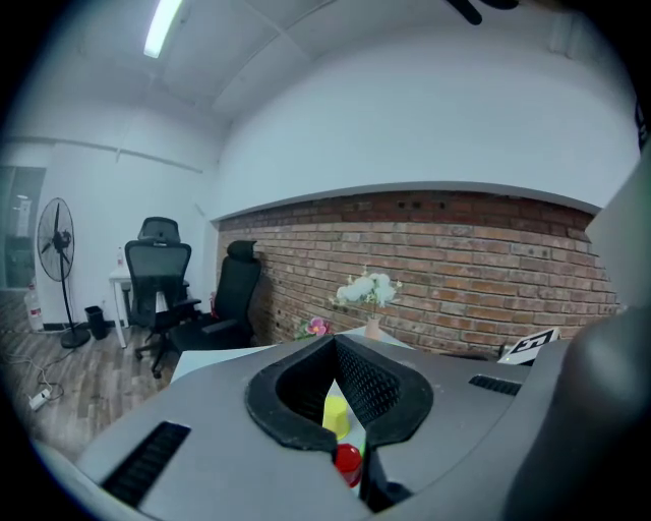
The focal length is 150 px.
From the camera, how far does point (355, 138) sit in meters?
0.69

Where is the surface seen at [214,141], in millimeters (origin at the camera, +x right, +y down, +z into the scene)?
(-1791, -1799, 1687)

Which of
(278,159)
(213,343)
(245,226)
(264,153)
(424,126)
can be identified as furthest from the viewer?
(245,226)

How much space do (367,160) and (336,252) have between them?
0.52m

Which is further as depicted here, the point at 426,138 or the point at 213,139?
the point at 213,139

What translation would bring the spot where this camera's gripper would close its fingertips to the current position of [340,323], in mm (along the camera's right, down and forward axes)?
(47, 325, 759)

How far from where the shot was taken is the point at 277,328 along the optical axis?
116.7cm

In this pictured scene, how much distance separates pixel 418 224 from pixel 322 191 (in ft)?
1.69

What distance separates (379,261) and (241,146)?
1.99 meters

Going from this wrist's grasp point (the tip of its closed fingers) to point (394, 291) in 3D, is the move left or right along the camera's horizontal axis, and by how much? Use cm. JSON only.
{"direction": "right", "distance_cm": 19.2}

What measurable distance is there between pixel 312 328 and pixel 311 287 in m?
0.57

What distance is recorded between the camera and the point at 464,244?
55.5cm

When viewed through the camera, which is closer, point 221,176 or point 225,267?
point 225,267

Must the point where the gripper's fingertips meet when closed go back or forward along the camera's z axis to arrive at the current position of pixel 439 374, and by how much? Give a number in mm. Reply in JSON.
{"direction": "back", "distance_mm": 57}

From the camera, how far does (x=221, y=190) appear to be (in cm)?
162.5

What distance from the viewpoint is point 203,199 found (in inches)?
69.92

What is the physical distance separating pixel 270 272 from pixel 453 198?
1306mm

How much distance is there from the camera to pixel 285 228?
1.14 m

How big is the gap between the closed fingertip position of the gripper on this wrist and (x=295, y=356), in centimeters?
4.3

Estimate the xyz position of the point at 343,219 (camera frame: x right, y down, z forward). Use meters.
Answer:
(0.072, -0.231, 0.881)

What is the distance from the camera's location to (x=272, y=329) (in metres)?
1.20

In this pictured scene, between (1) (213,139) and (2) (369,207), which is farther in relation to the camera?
(1) (213,139)

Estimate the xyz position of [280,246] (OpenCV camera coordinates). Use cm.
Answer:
(-39.4, -9.5, 116.6)

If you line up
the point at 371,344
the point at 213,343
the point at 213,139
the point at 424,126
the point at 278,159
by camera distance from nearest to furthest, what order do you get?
the point at 371,344 < the point at 424,126 < the point at 213,343 < the point at 278,159 < the point at 213,139

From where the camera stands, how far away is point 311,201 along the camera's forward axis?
1.01 m

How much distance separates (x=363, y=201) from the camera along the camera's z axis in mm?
815

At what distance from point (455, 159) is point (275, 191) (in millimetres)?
1051
